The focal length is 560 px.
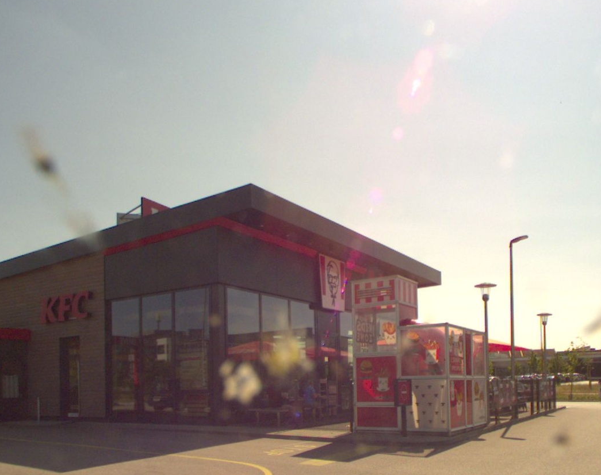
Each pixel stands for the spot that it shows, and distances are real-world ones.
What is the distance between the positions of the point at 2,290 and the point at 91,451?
46.2ft

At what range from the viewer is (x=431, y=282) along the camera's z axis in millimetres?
27426

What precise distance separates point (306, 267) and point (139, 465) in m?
12.0

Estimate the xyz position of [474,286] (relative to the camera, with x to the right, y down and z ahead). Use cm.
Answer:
(512, 140, 1643)

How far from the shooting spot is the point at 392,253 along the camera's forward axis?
22.9m

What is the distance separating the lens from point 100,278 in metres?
19.2

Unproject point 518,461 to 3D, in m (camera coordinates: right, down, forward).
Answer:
(3.73, 3.70, 8.88)

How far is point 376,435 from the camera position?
1211 centimetres

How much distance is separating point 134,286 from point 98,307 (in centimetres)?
193

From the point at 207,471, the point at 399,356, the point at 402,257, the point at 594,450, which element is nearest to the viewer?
the point at 207,471

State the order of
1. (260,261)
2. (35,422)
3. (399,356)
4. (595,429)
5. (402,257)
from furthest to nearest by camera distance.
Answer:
(402,257) → (35,422) → (260,261) → (595,429) → (399,356)

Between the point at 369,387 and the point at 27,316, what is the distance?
1349 centimetres

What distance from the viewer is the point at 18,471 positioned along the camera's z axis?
8628 millimetres

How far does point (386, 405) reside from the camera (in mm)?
12864

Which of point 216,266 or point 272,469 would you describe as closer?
point 272,469

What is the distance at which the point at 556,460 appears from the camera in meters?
8.99

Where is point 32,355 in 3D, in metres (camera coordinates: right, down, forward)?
(-9.71, 4.14, 20.01)

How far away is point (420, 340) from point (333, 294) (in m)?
8.39

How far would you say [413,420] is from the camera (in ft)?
40.8

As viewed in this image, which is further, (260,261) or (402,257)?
(402,257)

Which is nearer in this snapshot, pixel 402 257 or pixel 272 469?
pixel 272 469

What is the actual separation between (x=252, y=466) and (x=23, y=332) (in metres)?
15.1

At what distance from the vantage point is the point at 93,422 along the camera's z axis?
1842 cm
